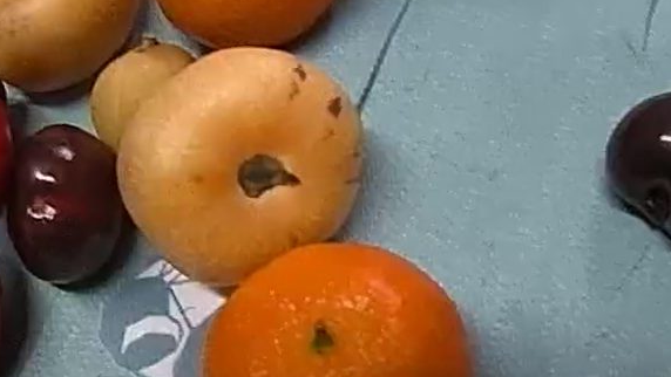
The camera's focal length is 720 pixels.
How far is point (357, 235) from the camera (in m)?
0.145
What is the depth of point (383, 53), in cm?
16.2
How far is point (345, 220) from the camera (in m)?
0.137
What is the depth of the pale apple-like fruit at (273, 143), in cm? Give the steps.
True size ~ 4.5 cm
Edge pixels: (129, 214), (354, 104)
Size in pixels = sqrt((354 - 129)**2 + (214 - 104)**2) = 250 px
Distance from the camera = focal length * true size / size in pixels = 720 * 4.5 / 250 = 13.0 cm
